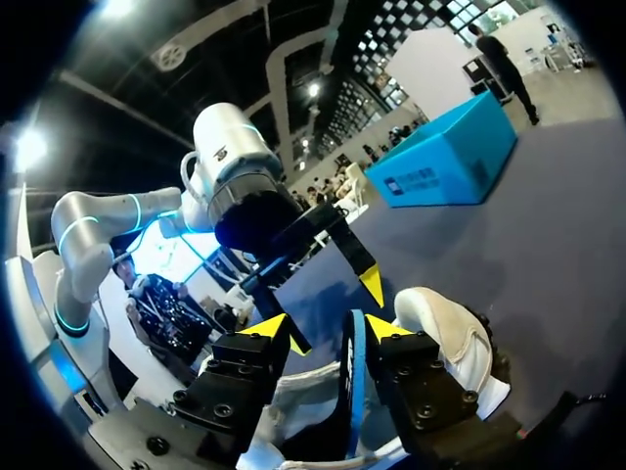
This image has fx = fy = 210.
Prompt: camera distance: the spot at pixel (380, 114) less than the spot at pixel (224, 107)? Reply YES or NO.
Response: NO

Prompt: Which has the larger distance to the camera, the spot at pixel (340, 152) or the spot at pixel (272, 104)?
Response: the spot at pixel (340, 152)

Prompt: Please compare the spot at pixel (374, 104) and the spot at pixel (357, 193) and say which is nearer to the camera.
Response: the spot at pixel (357, 193)

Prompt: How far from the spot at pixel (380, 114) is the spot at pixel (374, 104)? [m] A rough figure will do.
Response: ~0.4 m

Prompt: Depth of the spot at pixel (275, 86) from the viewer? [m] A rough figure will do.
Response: ~4.9 m

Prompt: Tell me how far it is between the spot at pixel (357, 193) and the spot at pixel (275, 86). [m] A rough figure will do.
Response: ~5.1 m

